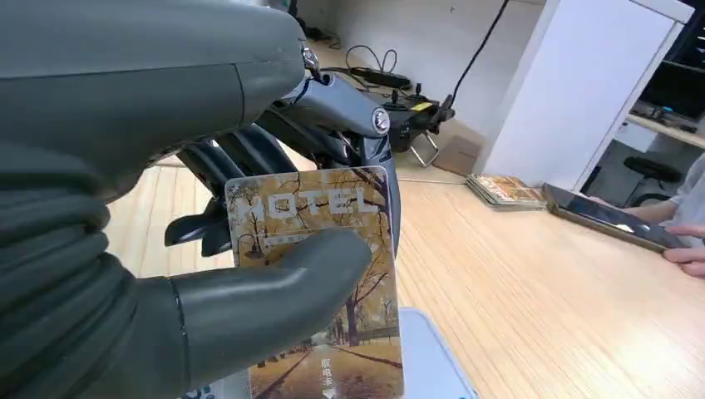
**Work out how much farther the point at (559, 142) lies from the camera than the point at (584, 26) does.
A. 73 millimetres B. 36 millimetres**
A.

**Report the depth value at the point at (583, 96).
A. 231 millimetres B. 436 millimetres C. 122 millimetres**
B.

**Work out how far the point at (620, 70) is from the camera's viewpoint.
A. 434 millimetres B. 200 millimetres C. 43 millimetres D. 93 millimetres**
A.

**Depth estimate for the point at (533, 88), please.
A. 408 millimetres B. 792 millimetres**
A.

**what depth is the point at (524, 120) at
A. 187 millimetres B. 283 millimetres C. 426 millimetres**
C.

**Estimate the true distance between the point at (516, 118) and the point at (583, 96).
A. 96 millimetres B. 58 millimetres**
A.

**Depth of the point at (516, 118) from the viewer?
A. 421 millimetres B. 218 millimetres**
A.

